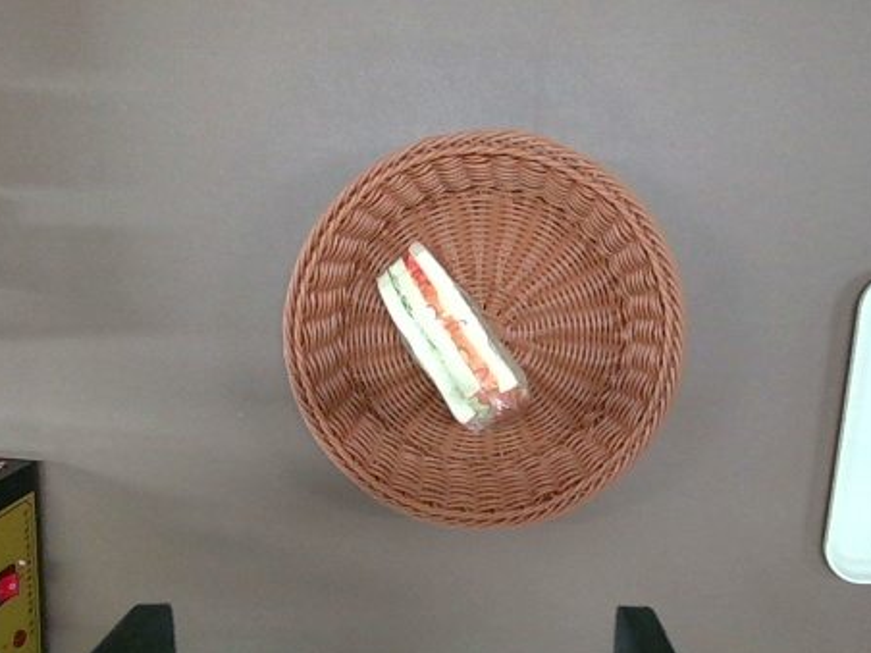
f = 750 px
The true width of the sandwich is 2.0 inches.
Of the round reddish-brown basket and the sandwich, the one nearer the lens is the sandwich.
Measured across, the round reddish-brown basket comes to 11.5 inches.
